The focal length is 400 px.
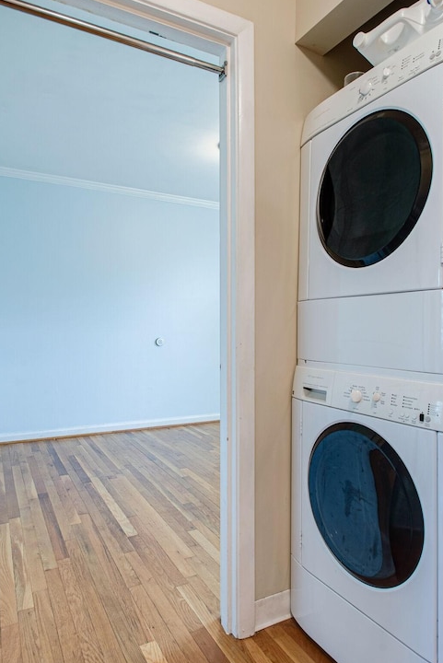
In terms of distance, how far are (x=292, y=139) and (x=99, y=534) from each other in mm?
2126

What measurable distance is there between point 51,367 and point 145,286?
51.6 inches

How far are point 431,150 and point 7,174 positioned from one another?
4.06 meters

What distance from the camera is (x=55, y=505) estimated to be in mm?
2567

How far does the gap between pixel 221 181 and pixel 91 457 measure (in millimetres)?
2871

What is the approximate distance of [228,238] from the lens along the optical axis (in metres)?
1.43

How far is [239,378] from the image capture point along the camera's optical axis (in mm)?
1404

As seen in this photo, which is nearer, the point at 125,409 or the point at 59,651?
the point at 59,651

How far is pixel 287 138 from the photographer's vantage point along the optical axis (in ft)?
4.93

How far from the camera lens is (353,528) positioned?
3.92 feet

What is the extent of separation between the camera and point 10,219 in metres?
3.97

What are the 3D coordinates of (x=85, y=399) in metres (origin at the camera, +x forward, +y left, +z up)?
(4.29, 1.44, -0.72)

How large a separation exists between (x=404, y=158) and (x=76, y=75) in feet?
6.96

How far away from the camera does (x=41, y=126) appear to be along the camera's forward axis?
3070 millimetres

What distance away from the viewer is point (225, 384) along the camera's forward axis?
146cm

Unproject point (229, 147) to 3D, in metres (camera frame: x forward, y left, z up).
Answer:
(1.43, -0.03, 0.65)

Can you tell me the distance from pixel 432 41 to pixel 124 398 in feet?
13.4

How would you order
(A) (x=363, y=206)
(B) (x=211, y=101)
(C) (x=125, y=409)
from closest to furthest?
(A) (x=363, y=206) → (B) (x=211, y=101) → (C) (x=125, y=409)

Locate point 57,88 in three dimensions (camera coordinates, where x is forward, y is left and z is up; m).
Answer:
(2.54, 1.01, 1.50)

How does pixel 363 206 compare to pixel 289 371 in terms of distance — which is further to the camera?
pixel 289 371

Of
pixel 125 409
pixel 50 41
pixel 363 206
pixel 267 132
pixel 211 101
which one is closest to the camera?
pixel 363 206

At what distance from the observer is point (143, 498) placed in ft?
8.67

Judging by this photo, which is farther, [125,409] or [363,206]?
[125,409]
